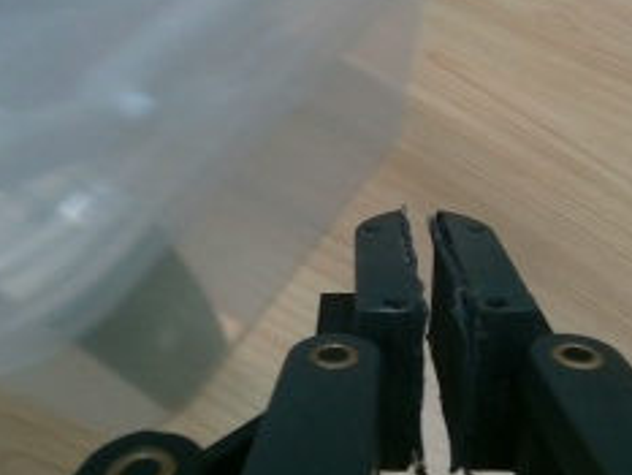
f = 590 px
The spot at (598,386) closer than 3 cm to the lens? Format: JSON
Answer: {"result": false}
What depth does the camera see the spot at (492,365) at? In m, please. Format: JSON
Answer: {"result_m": 0.077}
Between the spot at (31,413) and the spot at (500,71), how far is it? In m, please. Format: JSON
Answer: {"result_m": 0.224}
